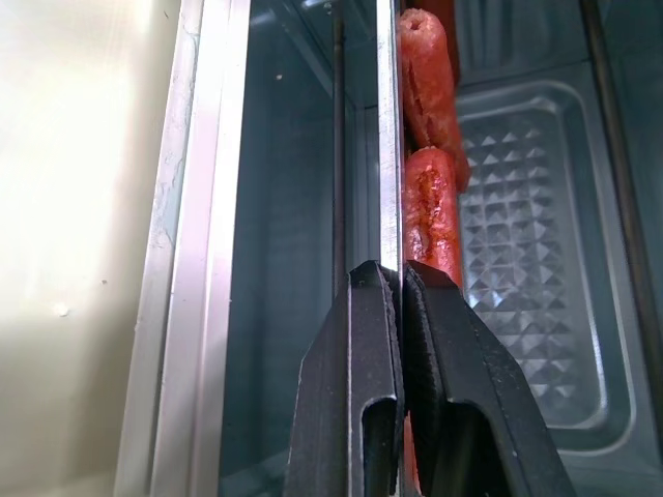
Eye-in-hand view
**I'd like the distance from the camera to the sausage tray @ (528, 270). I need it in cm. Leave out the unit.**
24.8

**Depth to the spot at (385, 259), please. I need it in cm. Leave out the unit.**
9.3

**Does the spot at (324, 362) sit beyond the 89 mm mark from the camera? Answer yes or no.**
No

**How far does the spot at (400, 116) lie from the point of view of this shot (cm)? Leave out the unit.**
11.1

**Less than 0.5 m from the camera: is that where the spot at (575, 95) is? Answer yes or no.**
Yes

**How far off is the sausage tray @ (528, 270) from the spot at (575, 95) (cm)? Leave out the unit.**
11.1

